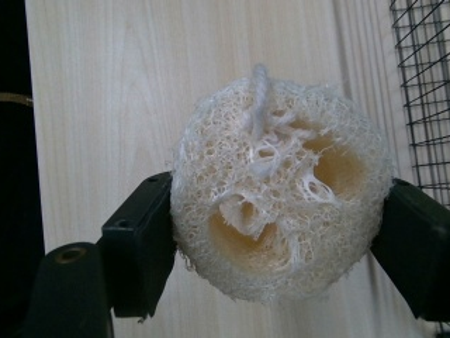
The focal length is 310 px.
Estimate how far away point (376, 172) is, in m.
0.070
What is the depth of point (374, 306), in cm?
19.3
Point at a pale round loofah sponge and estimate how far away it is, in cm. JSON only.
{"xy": [283, 171], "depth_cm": 6.8}
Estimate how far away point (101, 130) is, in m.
0.201
